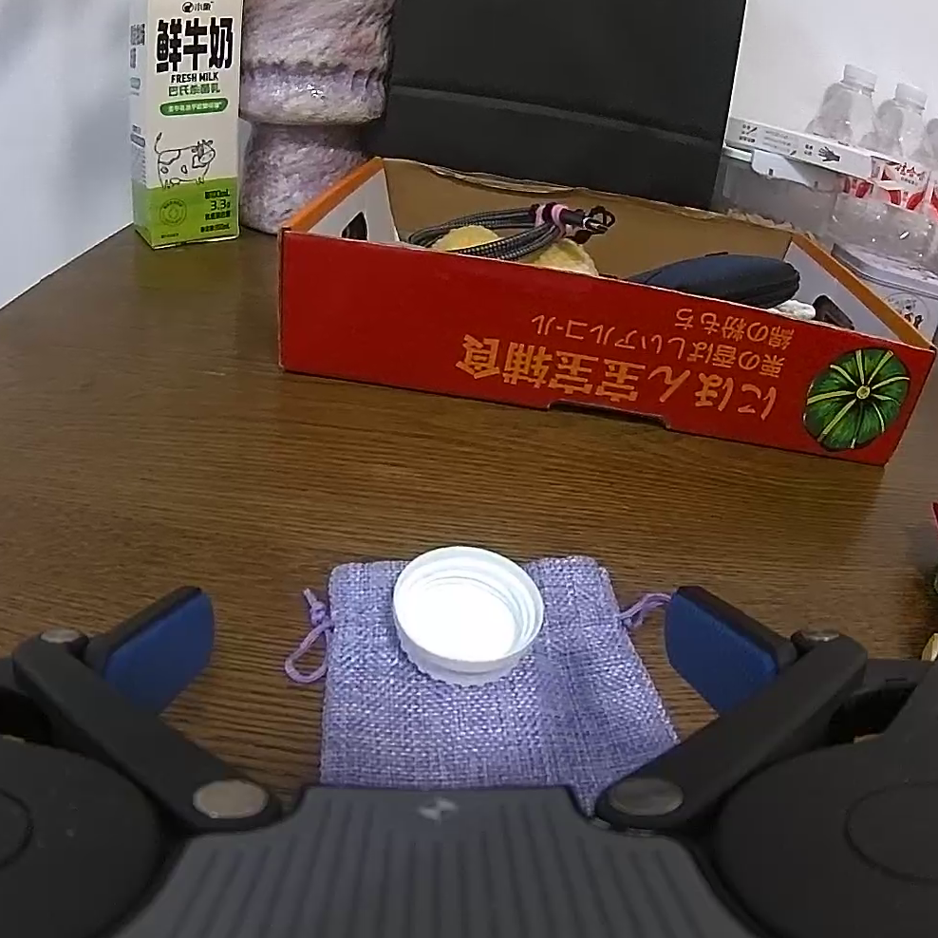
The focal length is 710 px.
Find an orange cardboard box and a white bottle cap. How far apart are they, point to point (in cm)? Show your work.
Orange cardboard box: pixel (383, 309), depth: about 31.6 cm
White bottle cap: pixel (467, 609), depth: about 18.5 cm
Offset in the image plane: about 10.5 cm
Depth offset = 31.6 - 18.5 = 13.1 cm
Total distance = sqrt(offset in the image plane^2 + depth offset^2) = sqrt(10.5^2 + 13.1^2) = 16.8 cm
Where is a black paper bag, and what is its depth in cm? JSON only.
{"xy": [572, 6], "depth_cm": 44.5}
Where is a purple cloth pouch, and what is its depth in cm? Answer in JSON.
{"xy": [577, 713], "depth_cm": 18.2}
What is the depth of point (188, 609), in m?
0.123
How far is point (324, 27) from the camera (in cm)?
45.1
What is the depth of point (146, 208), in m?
0.479
